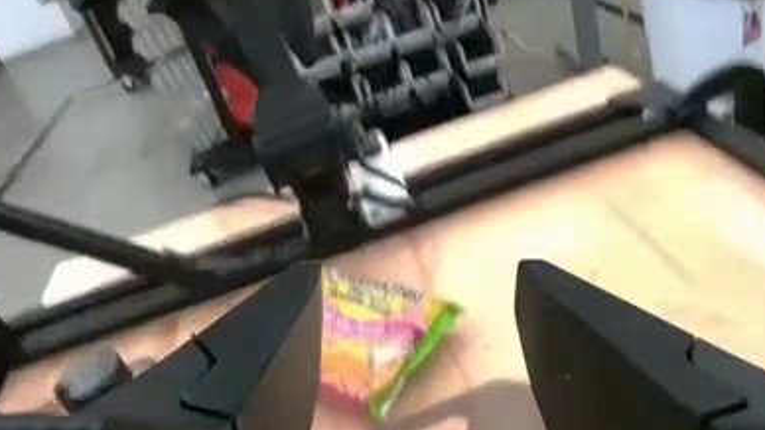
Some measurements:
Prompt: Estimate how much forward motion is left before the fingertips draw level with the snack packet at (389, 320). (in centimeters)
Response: Something like 31.9 cm.

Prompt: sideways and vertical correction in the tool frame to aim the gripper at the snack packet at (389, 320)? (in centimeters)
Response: Move 1.4 cm right and 21.7 cm down.

